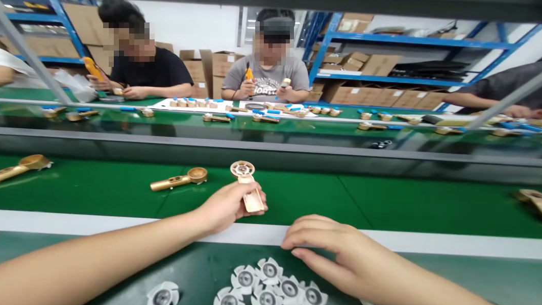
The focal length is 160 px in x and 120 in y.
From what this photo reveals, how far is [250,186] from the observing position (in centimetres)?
25.2

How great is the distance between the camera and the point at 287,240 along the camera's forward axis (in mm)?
206

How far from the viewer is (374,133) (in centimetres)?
88.6

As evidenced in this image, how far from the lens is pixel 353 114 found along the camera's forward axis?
985 mm

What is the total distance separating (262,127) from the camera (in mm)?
1104

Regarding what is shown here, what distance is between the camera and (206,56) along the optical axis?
172.7 cm

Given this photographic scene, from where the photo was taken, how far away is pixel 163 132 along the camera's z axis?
1150 mm

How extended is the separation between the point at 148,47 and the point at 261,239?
4.282ft

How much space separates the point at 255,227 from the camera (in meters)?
0.264

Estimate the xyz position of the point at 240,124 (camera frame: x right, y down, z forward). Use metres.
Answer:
(-0.218, -0.264, 1.108)

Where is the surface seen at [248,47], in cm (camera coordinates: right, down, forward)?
(-31.5, -181.9, 212.0)

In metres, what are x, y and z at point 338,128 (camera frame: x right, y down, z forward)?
(0.322, -0.154, 0.891)

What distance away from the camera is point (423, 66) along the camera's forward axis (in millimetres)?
2306
